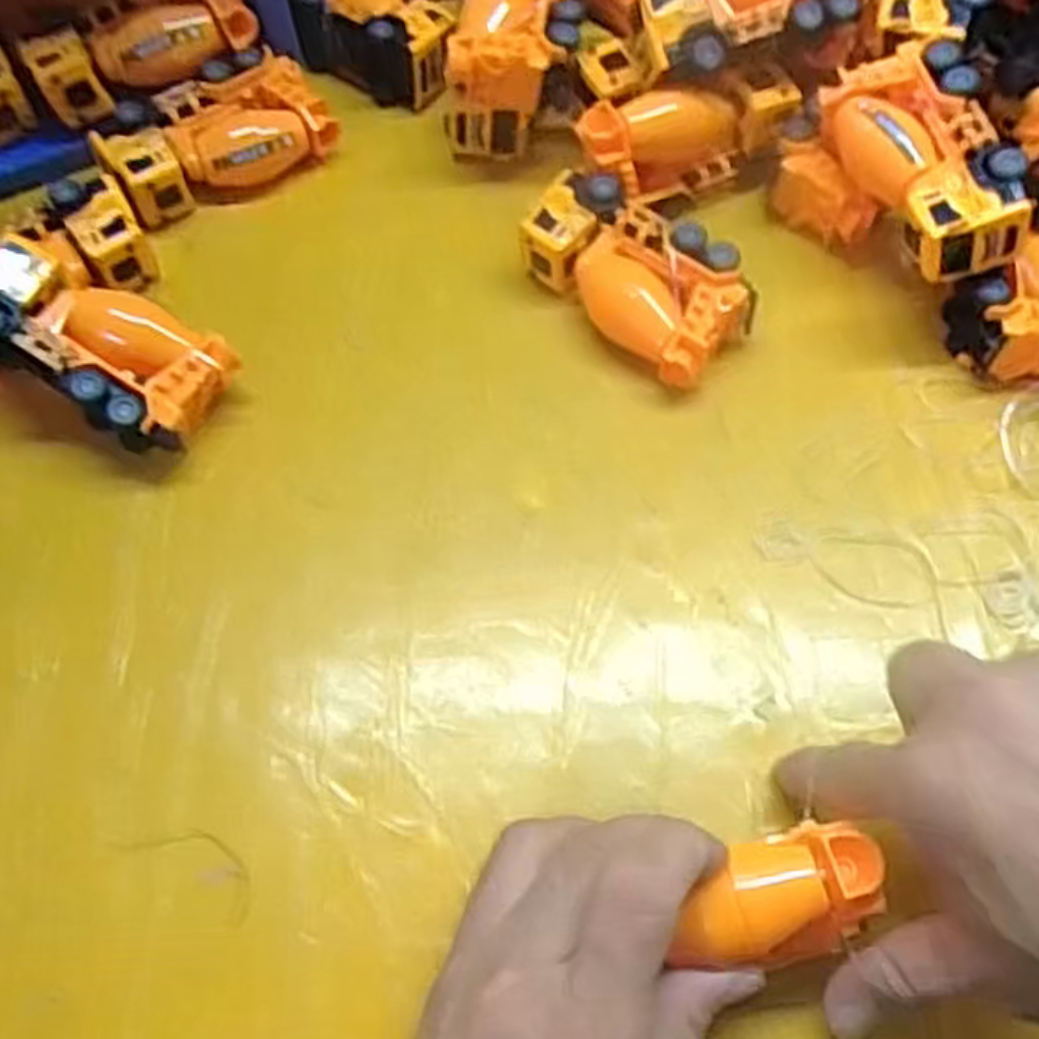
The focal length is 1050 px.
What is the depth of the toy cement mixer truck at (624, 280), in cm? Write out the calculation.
Edges: (543, 192), (739, 341)
Physical size ≈ 10.7 cm
Size in the image = sqrt((739 - 543)^2 + (341 - 192)^2) = 246 px
Distance from the camera = focal length * physical size / size in the image = 1050 * 10.7 / 246 = 45.7 cm
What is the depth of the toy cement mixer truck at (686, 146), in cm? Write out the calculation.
Edges: (577, 140), (801, 99)
Physical size ≈ 10.3 cm
Size in the image = sqrt((801 - 577)^2 + (140 - 99)^2) = 228 px
Distance from the camera = focal length * physical size / size in the image = 1050 * 10.3 / 228 = 47.4 cm
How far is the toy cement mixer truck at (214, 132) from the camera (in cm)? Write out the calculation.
Edges: (123, 192), (324, 101)
Physical size ≈ 10.6 cm
Size in the image = sqrt((324 - 123)^2 + (192 - 101)^2) = 221 px
Distance from the camera = focal length * physical size / size in the image = 1050 * 10.6 / 221 = 50.4 cm
